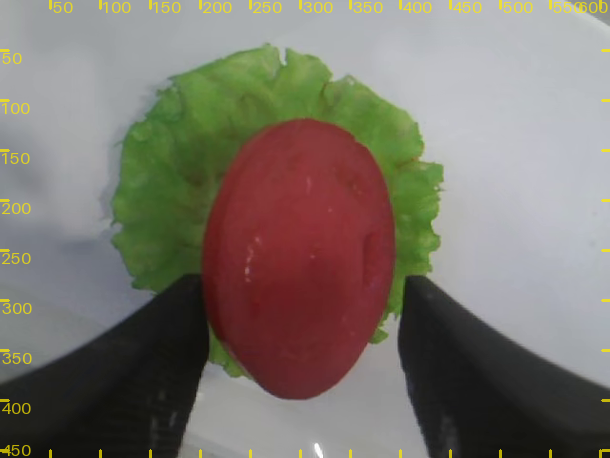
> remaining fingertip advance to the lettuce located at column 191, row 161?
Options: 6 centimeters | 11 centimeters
6 centimeters
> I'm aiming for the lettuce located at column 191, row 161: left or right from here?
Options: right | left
left
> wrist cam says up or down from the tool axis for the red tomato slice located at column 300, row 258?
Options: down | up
up
